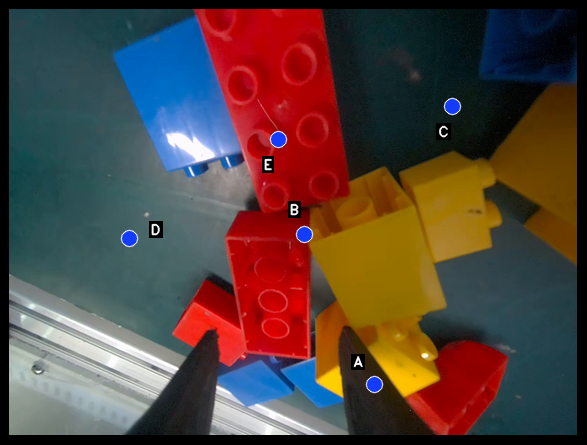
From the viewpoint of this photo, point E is 2.9 inches away.
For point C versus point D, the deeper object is point D.
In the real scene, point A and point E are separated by 2.8 inches, point to point.
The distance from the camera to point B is 3.5 inches.
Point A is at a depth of 2.8 inches.
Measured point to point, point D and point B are 3.9 inches apart.
